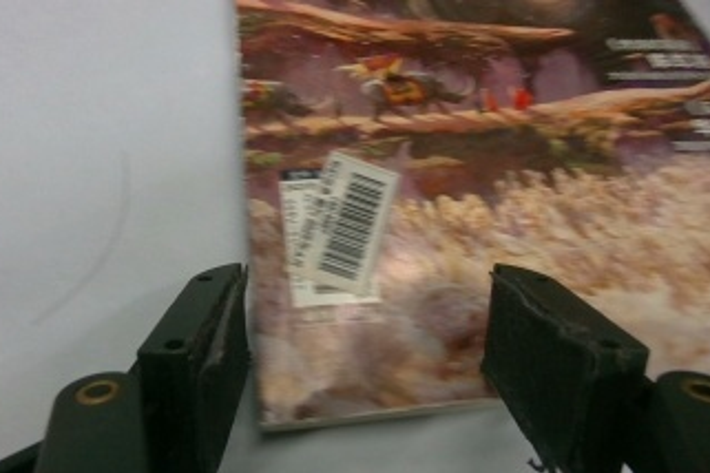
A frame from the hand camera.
Prompt: If only the right half of the picture were blacked out, would the magazine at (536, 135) be mostly blacked out too?
Response: yes

Prompt: Splitting the image down the middle, would the left piece hold less or more of the magazine than the right piece?
Response: less

